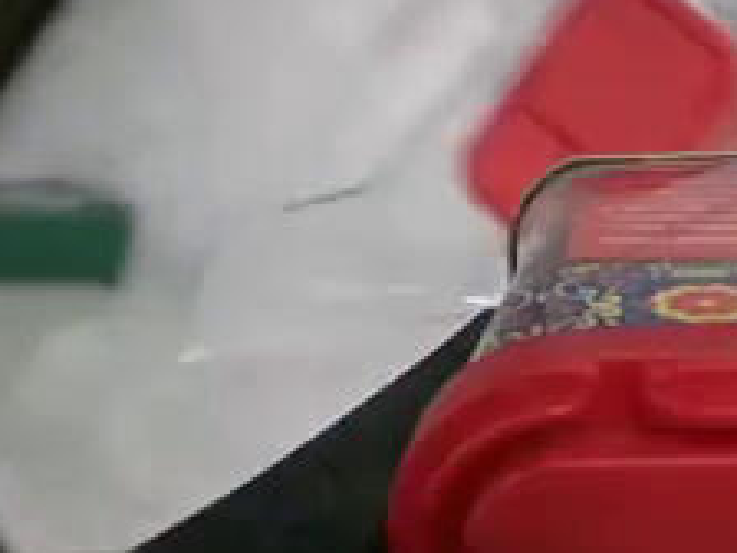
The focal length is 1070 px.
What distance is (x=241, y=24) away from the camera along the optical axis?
0.420 metres

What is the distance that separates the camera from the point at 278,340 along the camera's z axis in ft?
1.341

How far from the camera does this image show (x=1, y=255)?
0.428 m

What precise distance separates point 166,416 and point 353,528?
0.386 m

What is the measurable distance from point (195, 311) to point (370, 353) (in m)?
0.083

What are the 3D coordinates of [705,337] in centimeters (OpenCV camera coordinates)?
(2.0, 0.4, 6.2)

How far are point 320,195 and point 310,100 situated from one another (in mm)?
35

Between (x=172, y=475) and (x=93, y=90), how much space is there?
0.520ft

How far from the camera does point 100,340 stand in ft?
1.527

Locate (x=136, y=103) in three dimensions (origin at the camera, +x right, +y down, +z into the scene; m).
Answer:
(-0.089, -0.070, 0.454)

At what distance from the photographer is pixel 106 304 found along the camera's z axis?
463mm

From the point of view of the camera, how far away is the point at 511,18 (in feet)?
1.137

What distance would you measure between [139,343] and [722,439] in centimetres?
40.9

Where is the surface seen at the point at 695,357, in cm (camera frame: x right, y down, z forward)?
(1.8, 0.5, 5.8)

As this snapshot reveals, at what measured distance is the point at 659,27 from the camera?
0.745 feet

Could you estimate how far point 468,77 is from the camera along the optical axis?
0.357m

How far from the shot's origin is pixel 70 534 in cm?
47.5

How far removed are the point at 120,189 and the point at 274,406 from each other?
4.55 inches
